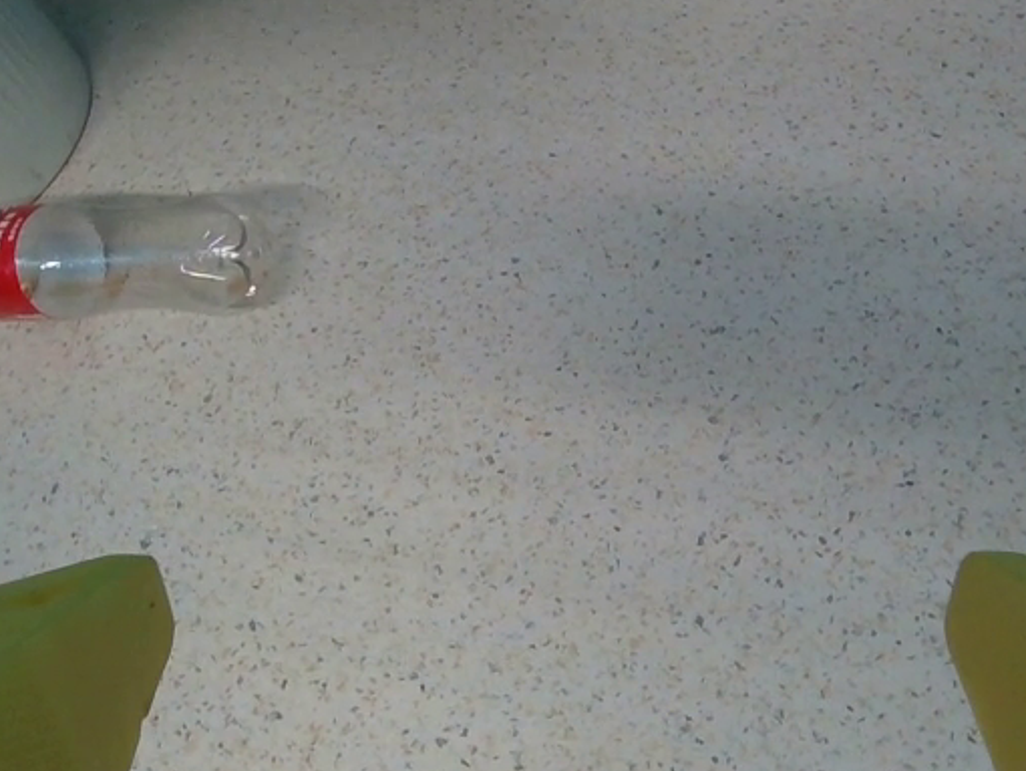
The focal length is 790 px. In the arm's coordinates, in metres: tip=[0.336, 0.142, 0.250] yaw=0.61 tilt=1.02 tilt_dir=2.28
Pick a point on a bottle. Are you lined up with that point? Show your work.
Bottle: pixel (69, 258)
Spot straight below the gripper: (660, 725)
Gap right in the image ≈ -0.275 m
Gap up in the image ≈ 0.208 m
Image right, in the arm's axes = (cos(yaw), sin(yaw)) = (cos(0.61), sin(0.61)) = (0.820, 0.573)
Image up, in the arm's axes = (-sin(yaw), cos(yaw)) = (-0.573, 0.820)
Move = gap right × image right + gap up × image up = -0.275 × (0.820, 0.573) + 0.208 × (-0.573, 0.820) = (-0.345, 0.013) m
New position = tip + move = (0.336, 0.142) + (-0.345, 0.013) = (-0.009, 0.155) m
Distance to move = √((-0.345)² + 0.013²) = 0.345 m
Lined up (within 0.02 m)? 0.345 ≥ 0.02, so no
